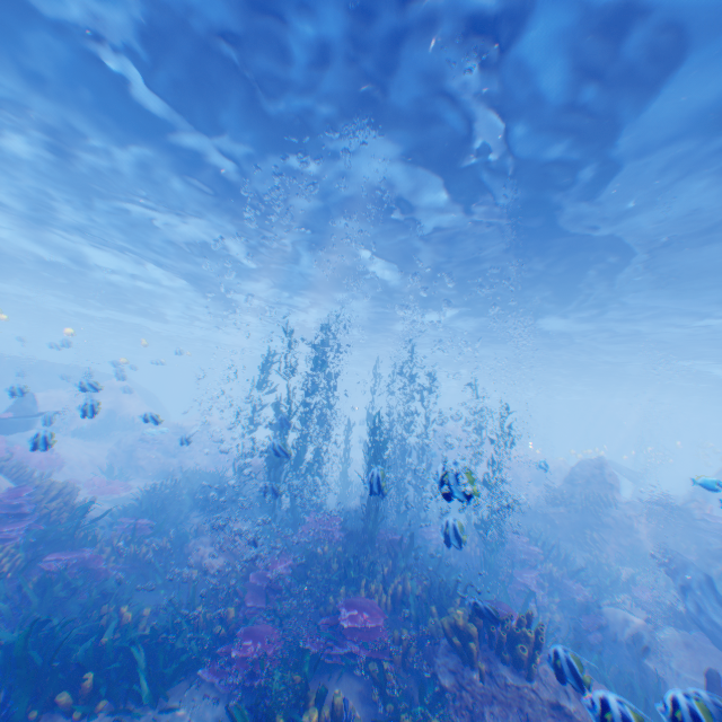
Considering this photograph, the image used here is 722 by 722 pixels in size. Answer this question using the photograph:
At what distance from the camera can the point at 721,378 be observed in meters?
32.6

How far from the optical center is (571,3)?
6.52m

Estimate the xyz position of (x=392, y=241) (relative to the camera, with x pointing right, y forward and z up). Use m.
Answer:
(1.36, 15.81, 5.21)

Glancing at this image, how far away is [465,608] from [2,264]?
35.9 metres

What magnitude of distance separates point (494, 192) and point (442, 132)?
10.1 ft

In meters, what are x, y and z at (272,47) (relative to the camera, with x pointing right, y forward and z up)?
(-1.96, 8.00, 6.93)

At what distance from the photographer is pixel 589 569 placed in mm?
14367

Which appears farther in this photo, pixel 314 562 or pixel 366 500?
pixel 366 500

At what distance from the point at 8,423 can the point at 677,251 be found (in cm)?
2858

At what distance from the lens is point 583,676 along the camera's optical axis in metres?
4.61

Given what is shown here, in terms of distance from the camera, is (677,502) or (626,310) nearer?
(626,310)

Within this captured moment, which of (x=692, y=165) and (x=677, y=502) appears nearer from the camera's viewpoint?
(x=692, y=165)

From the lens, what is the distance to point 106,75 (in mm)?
9227

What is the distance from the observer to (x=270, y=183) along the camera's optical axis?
42.0ft

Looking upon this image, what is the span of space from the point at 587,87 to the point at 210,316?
32.3 m

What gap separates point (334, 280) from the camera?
830 inches

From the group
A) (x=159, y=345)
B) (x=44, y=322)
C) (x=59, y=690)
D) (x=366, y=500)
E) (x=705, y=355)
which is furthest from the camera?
(x=159, y=345)

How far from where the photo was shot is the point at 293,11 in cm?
722

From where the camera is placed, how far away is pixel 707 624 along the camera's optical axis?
340 inches

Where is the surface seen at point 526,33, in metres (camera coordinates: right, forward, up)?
(3.24, 7.07, 6.42)

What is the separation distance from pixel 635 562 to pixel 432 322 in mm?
17441

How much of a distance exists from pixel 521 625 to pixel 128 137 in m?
16.3

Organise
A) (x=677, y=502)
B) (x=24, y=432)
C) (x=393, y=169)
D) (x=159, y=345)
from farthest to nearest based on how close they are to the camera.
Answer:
(x=159, y=345) → (x=677, y=502) → (x=24, y=432) → (x=393, y=169)
